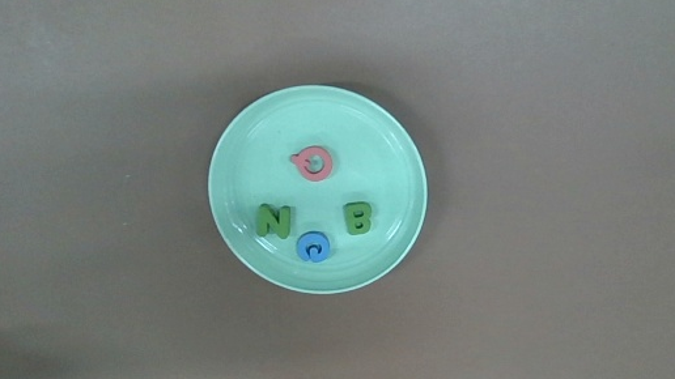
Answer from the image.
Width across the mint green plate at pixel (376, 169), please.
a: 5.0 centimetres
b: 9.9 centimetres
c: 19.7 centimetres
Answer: c: 19.7 centimetres
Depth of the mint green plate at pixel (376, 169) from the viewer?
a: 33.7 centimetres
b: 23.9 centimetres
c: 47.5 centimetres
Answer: c: 47.5 centimetres
